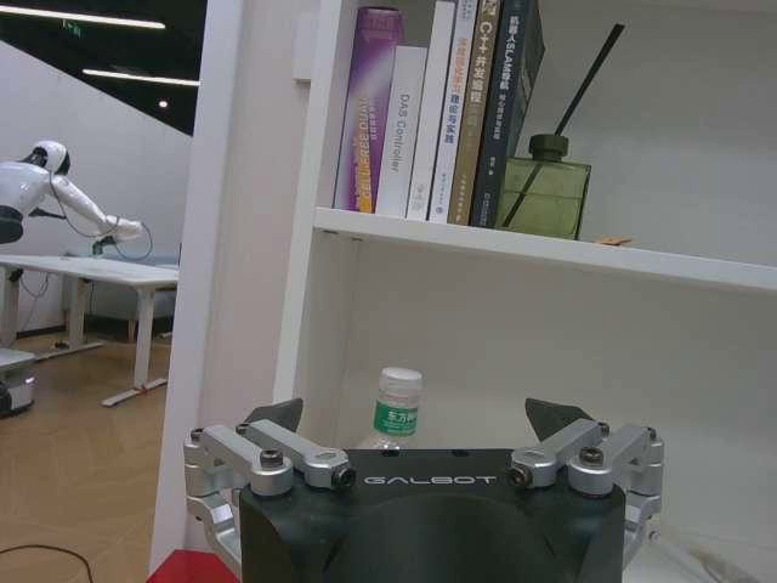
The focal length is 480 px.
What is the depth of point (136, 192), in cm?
446.8
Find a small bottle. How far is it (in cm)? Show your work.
Location: (401, 385)
Endpoints: (376, 406), (416, 418)
Size in the image = sqrt((416 - 376)^2 + (418 - 406)^2) = 42 px
Physical size: about 4.0 cm
Depth = focal length * physical size / size in the image = 480 * 4.0 / 42 = 45.7 cm
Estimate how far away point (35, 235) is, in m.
3.54
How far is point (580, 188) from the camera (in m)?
0.49
